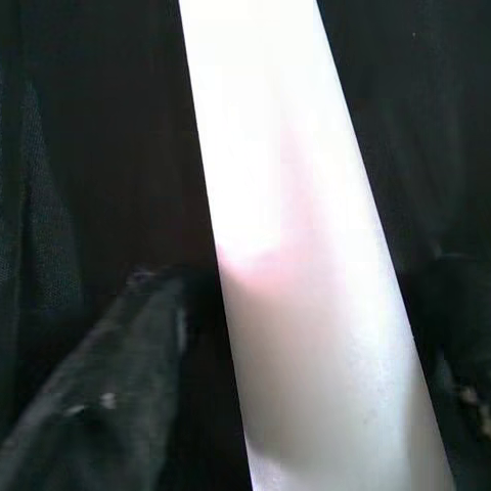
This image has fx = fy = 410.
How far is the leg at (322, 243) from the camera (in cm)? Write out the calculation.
Physical size ≈ 3.5 cm
Edge pixels: (218, 260), (383, 234)
Size in the image = √((383 - 218)² + (260 - 234)²) = 167 px
Distance = focal length × physical size / size in the image = 410 × 3.5 / 167 = 8.6 cm
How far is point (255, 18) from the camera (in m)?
0.097
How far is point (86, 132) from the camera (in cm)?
12.1
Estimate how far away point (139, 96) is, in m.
0.121
